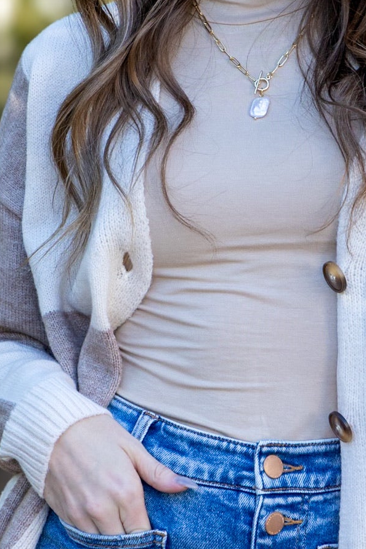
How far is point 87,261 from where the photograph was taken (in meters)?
2.09

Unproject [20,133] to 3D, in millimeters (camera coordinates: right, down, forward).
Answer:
(-246, -213, 2243)

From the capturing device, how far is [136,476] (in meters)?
2.03

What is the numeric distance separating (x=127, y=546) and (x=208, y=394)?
0.23m

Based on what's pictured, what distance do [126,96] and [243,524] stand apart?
619mm

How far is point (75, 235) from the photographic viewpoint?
7.01 ft

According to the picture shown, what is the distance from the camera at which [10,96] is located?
2268 millimetres

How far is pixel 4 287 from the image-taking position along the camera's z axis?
2.24 metres

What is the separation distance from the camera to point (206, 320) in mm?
2041

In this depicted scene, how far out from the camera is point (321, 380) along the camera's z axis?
201 cm

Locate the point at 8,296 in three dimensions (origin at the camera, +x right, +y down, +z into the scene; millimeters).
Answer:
(-261, 33, 2243)

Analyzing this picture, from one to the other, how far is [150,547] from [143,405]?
0.65 ft

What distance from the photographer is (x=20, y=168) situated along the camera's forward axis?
7.35ft

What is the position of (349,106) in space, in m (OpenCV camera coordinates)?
(0.22, -0.22, 1.98)

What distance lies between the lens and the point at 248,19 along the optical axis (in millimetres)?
2159

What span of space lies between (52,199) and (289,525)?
1.94 feet

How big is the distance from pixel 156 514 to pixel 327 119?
23.0 inches

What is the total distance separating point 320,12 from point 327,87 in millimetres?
145
